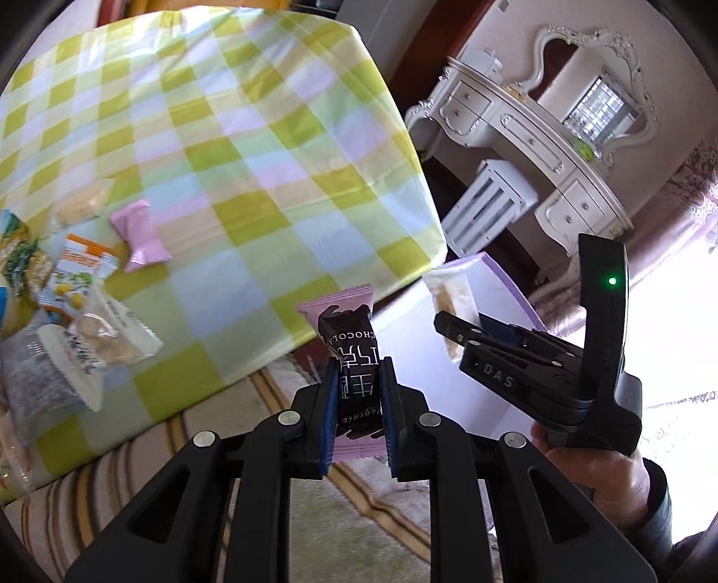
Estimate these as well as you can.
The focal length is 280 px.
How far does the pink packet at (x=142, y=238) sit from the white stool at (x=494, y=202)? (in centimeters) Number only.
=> 119.0
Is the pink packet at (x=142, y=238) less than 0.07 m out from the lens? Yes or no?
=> No
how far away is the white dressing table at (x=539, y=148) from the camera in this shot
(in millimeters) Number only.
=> 912
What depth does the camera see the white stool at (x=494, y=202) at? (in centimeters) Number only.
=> 102.3
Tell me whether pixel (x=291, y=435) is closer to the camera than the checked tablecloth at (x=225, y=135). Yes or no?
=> Yes
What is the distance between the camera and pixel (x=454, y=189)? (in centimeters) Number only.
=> 170.0
